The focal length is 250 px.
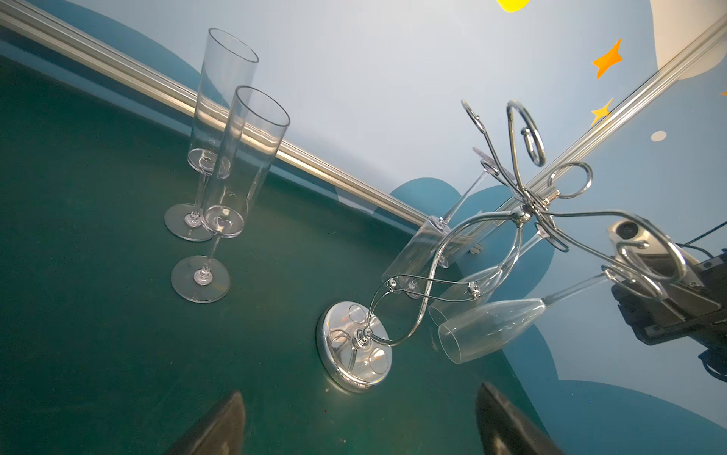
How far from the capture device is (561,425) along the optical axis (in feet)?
2.09

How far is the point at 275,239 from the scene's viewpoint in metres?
0.46

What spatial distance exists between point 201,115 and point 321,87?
0.30m

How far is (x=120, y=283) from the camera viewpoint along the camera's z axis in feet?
0.93

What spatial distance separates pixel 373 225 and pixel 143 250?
0.50 metres

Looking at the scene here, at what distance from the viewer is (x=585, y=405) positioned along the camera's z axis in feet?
2.01

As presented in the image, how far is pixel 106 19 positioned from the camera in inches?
14.75

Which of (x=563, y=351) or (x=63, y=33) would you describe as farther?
(x=563, y=351)

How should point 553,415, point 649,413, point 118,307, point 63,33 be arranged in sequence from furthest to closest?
point 553,415 → point 649,413 → point 63,33 → point 118,307

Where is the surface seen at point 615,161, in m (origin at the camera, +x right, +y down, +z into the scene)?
(0.688, -0.231, 0.682)

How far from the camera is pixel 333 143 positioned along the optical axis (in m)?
0.59

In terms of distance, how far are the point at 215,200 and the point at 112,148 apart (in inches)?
10.51

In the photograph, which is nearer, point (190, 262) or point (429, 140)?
point (190, 262)

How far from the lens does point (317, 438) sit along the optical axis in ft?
1.03

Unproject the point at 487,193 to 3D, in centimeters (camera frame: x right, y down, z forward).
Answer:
(41.6, -17.9, 81.9)

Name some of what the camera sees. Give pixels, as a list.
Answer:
- chrome wine glass rack [356,346]
- clear wine glass [491,331]

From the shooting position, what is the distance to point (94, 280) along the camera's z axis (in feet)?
0.89

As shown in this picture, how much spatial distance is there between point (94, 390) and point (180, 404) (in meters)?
0.07
